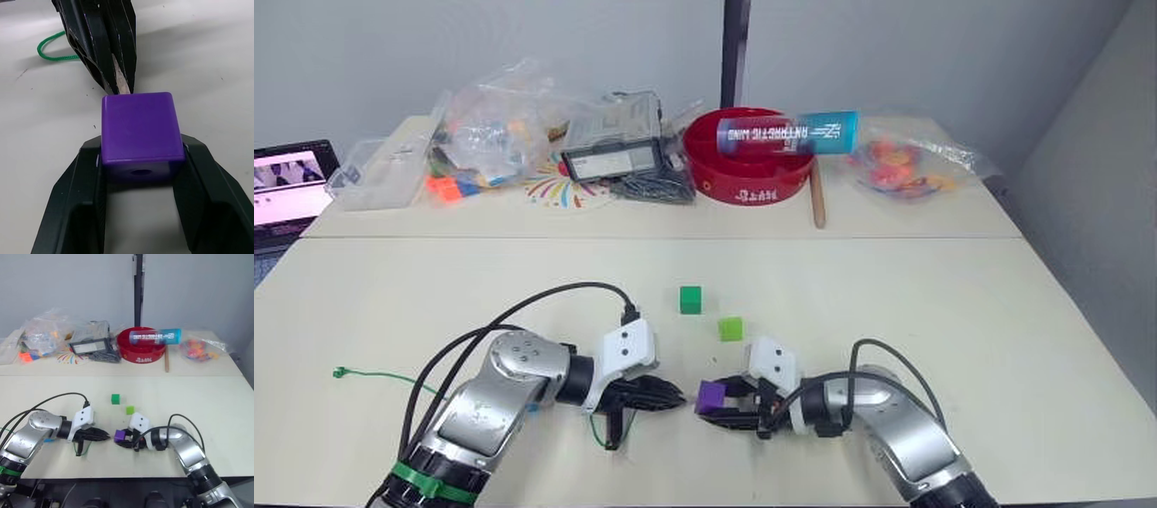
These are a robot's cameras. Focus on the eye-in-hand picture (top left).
**What's the actual width across the purple block at 140,135?
[A] 0.014m [B] 0.058m [C] 0.028m**
[C] 0.028m

**Please report the distance between the lens and the purple block at 140,135.
[A] 0.172m [B] 0.073m [C] 0.112m [D] 0.265m**
[B] 0.073m

